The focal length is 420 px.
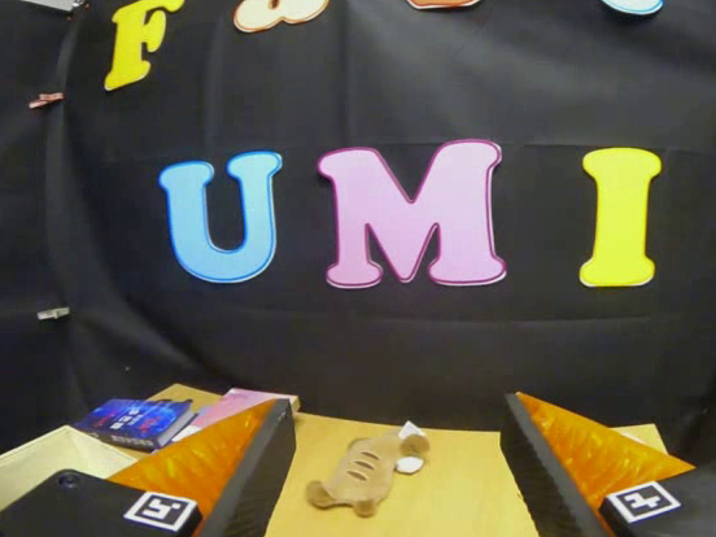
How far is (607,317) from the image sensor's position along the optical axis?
741 millimetres

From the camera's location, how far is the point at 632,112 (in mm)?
642

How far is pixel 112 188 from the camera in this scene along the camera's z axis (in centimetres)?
104.2

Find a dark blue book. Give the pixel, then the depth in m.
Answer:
(136,423), 0.737 m

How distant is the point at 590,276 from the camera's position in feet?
2.423

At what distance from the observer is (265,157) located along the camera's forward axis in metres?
0.874

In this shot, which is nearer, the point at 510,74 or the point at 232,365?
the point at 510,74

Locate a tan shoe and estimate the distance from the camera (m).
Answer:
(362, 472), 0.589 m

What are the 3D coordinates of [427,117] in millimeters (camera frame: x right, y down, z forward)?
(130, -333, 763)

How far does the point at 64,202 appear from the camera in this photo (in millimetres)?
1087

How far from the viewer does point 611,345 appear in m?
0.749

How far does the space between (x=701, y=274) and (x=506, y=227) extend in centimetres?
44.6

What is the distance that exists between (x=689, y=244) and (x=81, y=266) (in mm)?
1572

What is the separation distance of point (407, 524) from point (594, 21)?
1.079 metres

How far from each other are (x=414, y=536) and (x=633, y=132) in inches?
34.60

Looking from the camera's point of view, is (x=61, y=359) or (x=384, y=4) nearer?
(x=384, y=4)

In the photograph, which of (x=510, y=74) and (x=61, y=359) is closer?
(x=510, y=74)

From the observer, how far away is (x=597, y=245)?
2.372ft

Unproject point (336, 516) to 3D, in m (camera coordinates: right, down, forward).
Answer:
(-0.044, 0.438, 0.549)
